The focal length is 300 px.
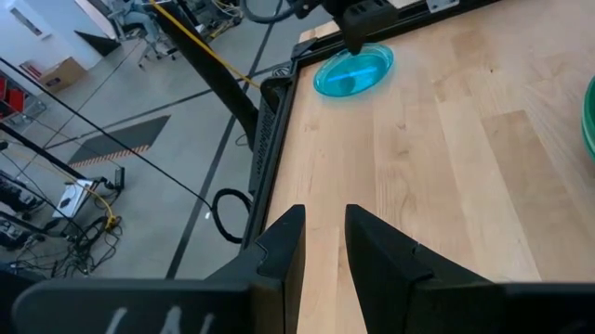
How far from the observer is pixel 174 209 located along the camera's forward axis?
2.129 metres

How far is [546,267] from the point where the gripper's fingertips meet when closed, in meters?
0.269

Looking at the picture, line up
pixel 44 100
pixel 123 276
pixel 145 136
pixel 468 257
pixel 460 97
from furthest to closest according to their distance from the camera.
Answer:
pixel 44 100, pixel 145 136, pixel 123 276, pixel 460 97, pixel 468 257

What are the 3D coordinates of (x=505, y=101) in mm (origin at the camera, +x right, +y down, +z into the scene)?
(270, -90, 392)

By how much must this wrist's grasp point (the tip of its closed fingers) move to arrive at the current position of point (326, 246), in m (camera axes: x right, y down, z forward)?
(0.023, 0.077, 0.268)

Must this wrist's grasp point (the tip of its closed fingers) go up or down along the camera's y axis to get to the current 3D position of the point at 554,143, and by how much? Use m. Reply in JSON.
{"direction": "up", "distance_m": 0.049}

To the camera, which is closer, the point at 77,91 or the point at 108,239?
the point at 108,239

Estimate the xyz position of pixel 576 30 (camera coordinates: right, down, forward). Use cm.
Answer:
(38.4, -19.5, 41.5)

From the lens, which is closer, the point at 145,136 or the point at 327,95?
the point at 327,95

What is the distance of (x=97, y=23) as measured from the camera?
5443 millimetres

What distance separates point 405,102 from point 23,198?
11.791ft

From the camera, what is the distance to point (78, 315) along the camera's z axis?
0.035 metres

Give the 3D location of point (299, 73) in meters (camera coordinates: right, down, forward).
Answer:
(0.000, -0.219, 0.683)

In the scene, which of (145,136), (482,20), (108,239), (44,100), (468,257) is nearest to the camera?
(468,257)

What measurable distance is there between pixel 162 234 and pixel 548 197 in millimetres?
2112

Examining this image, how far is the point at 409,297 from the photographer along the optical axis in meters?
0.062

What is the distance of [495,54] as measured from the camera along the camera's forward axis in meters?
0.453

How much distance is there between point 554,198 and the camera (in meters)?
0.296

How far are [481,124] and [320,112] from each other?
26.2 cm

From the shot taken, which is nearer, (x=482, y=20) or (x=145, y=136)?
(x=482, y=20)

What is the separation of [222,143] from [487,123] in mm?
2215

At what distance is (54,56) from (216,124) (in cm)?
466.9

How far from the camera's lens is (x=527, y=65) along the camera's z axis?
414mm

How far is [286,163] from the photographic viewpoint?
19.92 inches

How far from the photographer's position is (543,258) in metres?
0.270

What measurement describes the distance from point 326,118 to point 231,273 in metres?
0.492

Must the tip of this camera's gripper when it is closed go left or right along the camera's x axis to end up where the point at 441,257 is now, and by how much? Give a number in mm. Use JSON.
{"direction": "right", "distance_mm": 22}
